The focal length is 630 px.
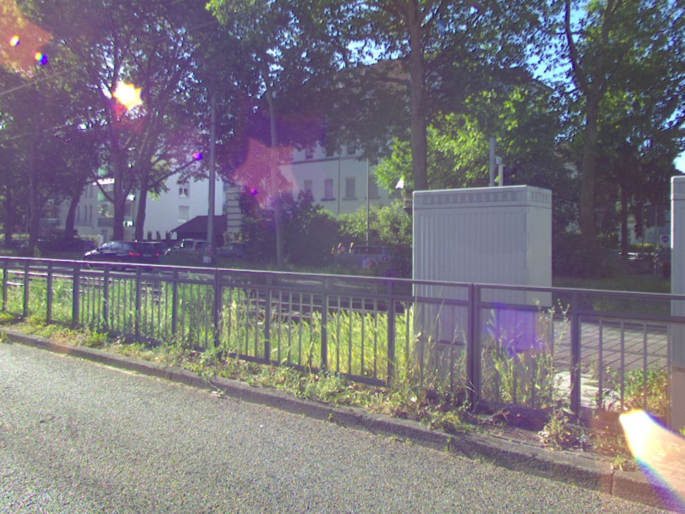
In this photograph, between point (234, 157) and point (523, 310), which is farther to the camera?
point (234, 157)

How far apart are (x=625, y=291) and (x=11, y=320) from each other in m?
8.33

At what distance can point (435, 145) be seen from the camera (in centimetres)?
4400

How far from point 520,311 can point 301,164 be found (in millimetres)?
50348

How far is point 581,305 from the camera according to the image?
4136 mm

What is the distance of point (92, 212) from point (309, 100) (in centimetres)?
5096

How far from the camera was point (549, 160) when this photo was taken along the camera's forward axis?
37.0m

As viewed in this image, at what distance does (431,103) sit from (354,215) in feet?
92.2

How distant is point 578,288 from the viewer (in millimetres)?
4166

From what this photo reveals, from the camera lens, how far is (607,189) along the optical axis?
140 ft

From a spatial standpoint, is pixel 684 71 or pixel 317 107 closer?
pixel 684 71

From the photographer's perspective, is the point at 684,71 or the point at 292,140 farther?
the point at 292,140

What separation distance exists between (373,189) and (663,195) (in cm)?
2123

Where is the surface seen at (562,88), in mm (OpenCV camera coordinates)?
(9469, -7088, 27390)

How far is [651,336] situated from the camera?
9.86 m

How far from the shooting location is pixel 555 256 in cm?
504

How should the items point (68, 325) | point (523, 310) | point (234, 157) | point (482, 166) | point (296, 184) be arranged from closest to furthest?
point (523, 310)
point (68, 325)
point (234, 157)
point (482, 166)
point (296, 184)

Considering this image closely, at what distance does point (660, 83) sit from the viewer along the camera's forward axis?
24306 mm

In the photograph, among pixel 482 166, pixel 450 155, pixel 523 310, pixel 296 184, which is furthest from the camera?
pixel 296 184

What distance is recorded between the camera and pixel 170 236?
2847 inches

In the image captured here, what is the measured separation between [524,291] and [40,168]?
4646 cm

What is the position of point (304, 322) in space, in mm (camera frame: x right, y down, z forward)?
(-705, 1153, 11551)

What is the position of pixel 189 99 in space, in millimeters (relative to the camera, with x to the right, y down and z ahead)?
(-10350, -10376, 41824)
